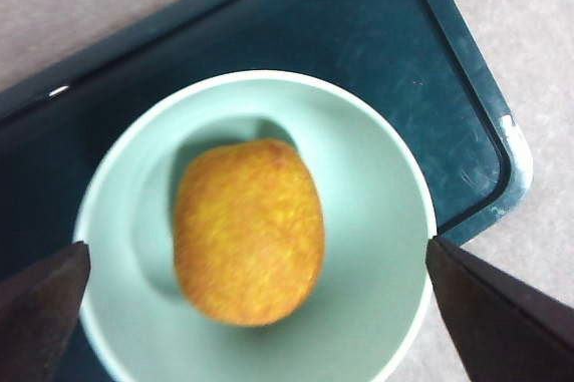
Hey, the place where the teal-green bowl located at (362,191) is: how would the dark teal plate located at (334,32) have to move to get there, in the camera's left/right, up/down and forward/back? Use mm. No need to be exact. right by 7mm; down by 72mm; back by 29mm
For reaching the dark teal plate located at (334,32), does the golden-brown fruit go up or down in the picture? up
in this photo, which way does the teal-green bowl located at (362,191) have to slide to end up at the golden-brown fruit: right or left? left
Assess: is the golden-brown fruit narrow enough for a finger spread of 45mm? nope
